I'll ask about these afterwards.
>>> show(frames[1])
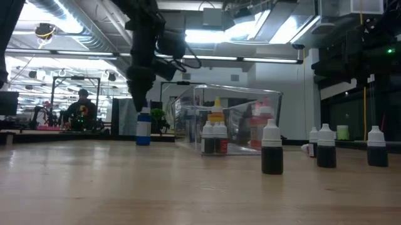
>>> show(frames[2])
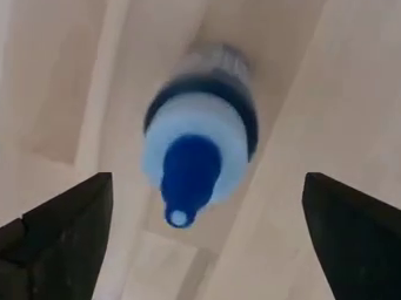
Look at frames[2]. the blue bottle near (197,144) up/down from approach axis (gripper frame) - up 20 mm
